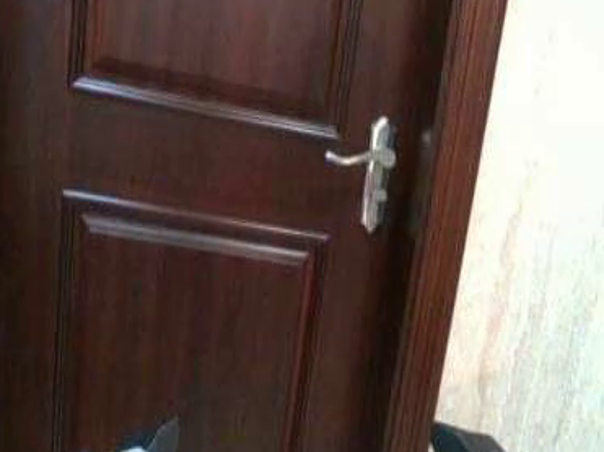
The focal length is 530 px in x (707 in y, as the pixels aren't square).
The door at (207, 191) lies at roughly 83.4 cm from the camera.
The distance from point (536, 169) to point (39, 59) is 74.6 cm.
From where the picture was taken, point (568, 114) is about 81.0 cm away.
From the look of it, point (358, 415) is 92.3 cm from the camera.
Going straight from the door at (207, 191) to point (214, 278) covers 10.8 cm.
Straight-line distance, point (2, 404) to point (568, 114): 94.1 cm.
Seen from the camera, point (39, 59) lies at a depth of 76.6 cm.
